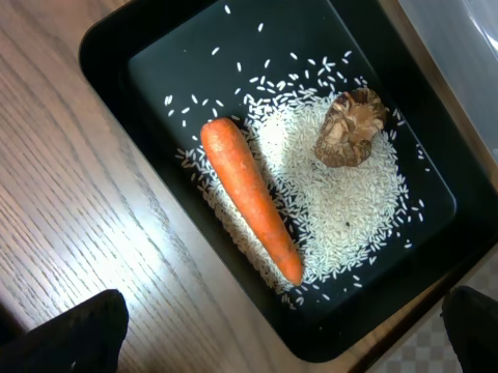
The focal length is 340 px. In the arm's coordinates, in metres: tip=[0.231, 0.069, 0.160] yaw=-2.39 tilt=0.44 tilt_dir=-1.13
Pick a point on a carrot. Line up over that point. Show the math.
Carrot: pixel (254, 208)
Where the gripper would land: (256, 225)
Error right in the image: about -0.001 m
Error up in the image: about 0.012 m
Image right, in the arm's axes = (cos(yaw), sin(yaw)) = (cos(-2.39), sin(-2.39)) = (-0.731, -0.683)
Image up, in the arm's axes = (-sin(yaw), cos(yaw)) = (0.683, -0.731)
Move = error right * image right + error up * image up = -0.001 * (-0.731, -0.683) + 0.012 * (0.683, -0.731) = (0.009, -0.008) m
New position = tip + move = (0.231, 0.069) + (0.009, -0.008) = (0.240, 0.061) m
Distance to move = sqrt(0.009^2 + (-0.008)^2) = 0.012 m
Already lined up (within 0.02 m)? 0.012 < 0.02, so yes
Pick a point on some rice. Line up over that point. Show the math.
Rice: pixel (347, 197)
Where the gripper would land: (256, 225)
Error right in the image: about 0.072 m
Error up in the image: about 0.019 m
Image right, in the arm's axes = (cos(yaw), sin(yaw)) = (cos(-2.39), sin(-2.39)) = (-0.731, -0.683)
Image up, in the arm's axes = (-sin(yaw), cos(yaw)) = (0.683, -0.731)
Move = error right * image right + error up * image up = 0.072 * (-0.731, -0.683) + 0.019 * (0.683, -0.731) = (-0.040, -0.063) m
New position = tip + move = (0.231, 0.069) + (-0.040, -0.063) = (0.191, 0.006) m
Distance to move = sqrt((-0.040)^2 + (-0.063)^2) = 0.075 m
Already lined up (within 0.02 m)? 0.075 >= 0.02, so no
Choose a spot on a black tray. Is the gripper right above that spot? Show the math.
Black tray: pixel (161, 62)
Where the gripper would land: (256, 225)
Error right in the image: about -0.070 m
Error up in the image: about 0.117 m
Image right, in the arm's axes = (cos(yaw), sin(yaw)) = (cos(-2.39), sin(-2.39)) = (-0.731, -0.683)
Image up, in the arm's axes = (-sin(yaw), cos(yaw)) = (0.683, -0.731)
Move = error right * image right + error up * image up = -0.070 * (-0.731, -0.683) + 0.117 * (0.683, -0.731) = (0.131, -0.038) m
New position = tip + move = (0.231, 0.069) + (0.131, -0.038) = (0.362, 0.031) m
Distance to move = sqrt(0.131^2 + (-0.038)^2) = 0.136 m
Lined up (within 0.02 m)? 0.136 >= 0.02, so no
